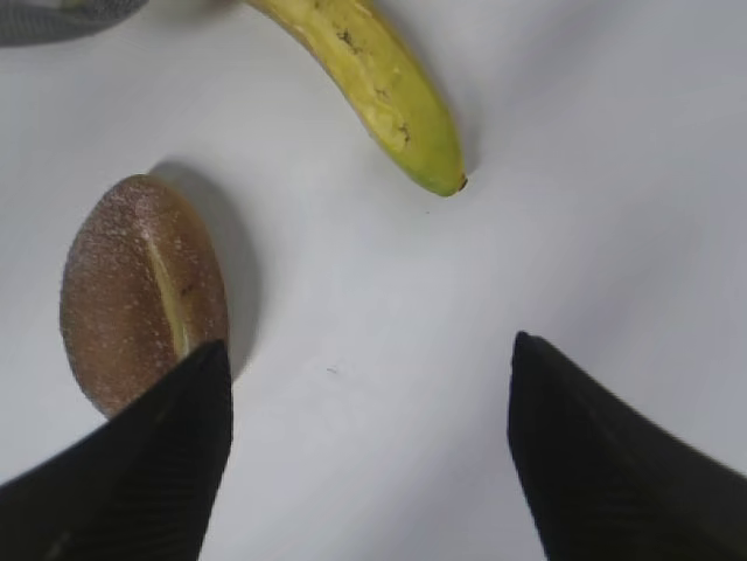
Q: To tow the banana near (346, 34) over to the bread near (144, 295), which way should the robot drag it, left or right?
A: left
Q: To protect a centred gripper from the bread near (144, 295), on which side should a bumper pad go, right or left?
A: left
